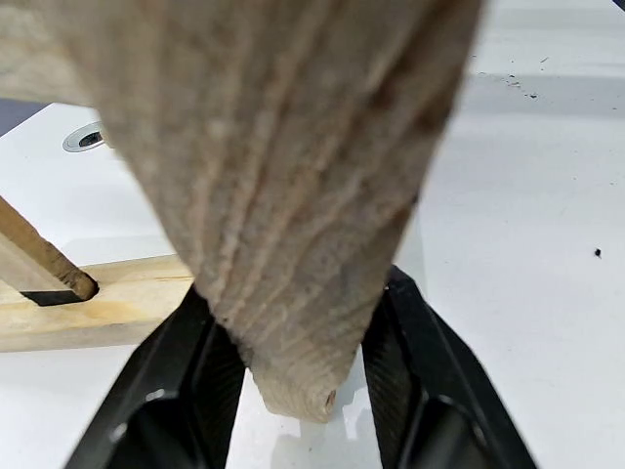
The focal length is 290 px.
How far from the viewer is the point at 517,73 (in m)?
0.292

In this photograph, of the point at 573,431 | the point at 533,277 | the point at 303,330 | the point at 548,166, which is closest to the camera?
the point at 303,330

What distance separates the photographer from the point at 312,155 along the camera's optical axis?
0.126 ft

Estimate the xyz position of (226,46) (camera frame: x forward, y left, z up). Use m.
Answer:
(0.031, 0.009, 0.022)

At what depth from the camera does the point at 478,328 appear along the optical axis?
0.463 feet

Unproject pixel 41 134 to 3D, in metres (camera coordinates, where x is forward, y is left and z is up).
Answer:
(0.333, 0.308, 0.131)

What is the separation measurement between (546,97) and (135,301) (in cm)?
35.5

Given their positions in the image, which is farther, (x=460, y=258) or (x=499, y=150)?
(x=499, y=150)

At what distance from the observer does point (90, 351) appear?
0.525 feet

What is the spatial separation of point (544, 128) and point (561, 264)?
137 millimetres

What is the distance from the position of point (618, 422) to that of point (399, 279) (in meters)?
0.120

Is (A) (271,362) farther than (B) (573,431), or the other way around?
(B) (573,431)

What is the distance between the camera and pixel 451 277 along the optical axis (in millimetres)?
160

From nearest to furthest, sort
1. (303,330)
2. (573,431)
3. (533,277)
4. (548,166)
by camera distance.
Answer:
(303,330) < (573,431) < (533,277) < (548,166)

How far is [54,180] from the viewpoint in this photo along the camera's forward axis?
270mm

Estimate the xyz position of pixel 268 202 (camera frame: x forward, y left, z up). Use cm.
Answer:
(4.4, 0.7, 0.7)

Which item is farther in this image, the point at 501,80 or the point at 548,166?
the point at 501,80

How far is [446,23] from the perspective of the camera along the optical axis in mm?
30

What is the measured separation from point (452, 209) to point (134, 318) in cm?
19.2

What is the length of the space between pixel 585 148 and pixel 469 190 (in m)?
0.100

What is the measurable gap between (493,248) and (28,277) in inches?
9.52

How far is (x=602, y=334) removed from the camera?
0.434 feet

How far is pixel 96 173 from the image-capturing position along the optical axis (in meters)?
0.269
